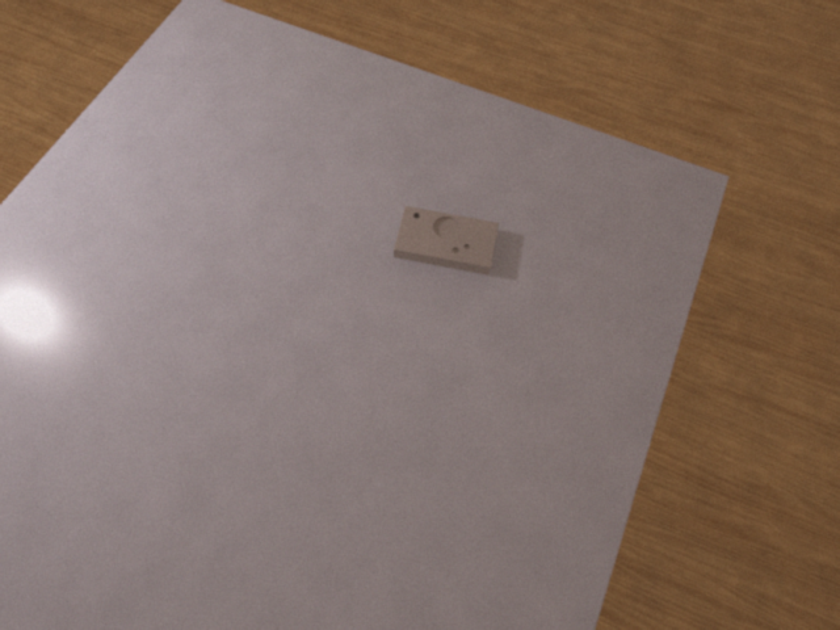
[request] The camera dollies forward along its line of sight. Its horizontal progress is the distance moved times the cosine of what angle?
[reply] 63 deg
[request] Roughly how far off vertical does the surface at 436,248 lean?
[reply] 90 deg
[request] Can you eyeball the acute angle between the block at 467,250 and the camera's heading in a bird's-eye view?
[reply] 82 deg
